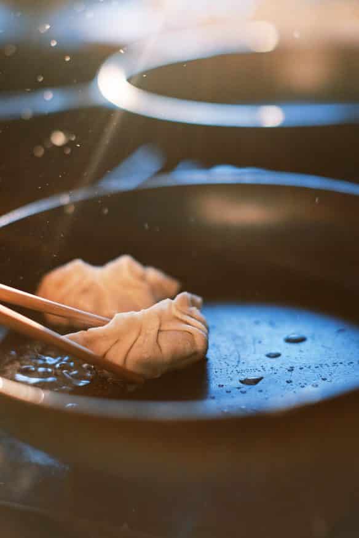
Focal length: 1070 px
How long is the second dumpling at <106, 287>, as best you can tell? Answer: 86 millimeters
depth from camera for the pleated dumpling wrapper at <152, 337> Answer: 577 millimeters
So how long's the pleated dumpling wrapper at <152, 337>? Answer: 76 millimeters
